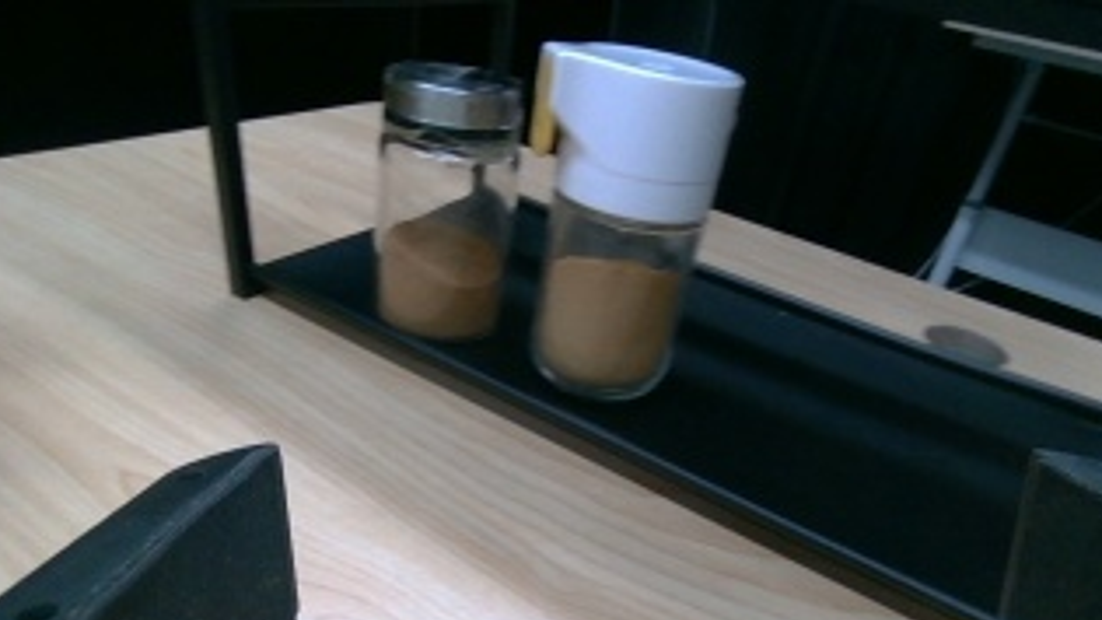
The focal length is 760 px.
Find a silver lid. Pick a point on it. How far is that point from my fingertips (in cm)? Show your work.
Where the fingertips would meet: at (640, 465), depth ≈ 11.2 cm
Silver lid: at (453, 96), depth ≈ 28.8 cm
Ahead = object depth - fingertip depth = 28.8 - 11.2 = 17.6 cm
Right of the fingertips ≈ -5.7 cm
Down from the fingertips ≈ -13.0 cm
Distance = √(ahead² + right² + down²) = √(17.6² + (-5.7)² + (-13.0)²) = 22.6 cm
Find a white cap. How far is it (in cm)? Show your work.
Position in the image: (638, 99)
Edge pixels: (537, 113), (723, 150)
Size in the image = √((723 - 537)² + (150 - 113)²) = 190 px
True size ≈ 6.6 cm
Distance = focal length · true size / size in the image = 760 · 6.6 / 190 = 26.4 cm
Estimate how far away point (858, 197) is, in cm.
205.4
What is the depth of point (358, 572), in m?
0.237
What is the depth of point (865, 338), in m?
0.415
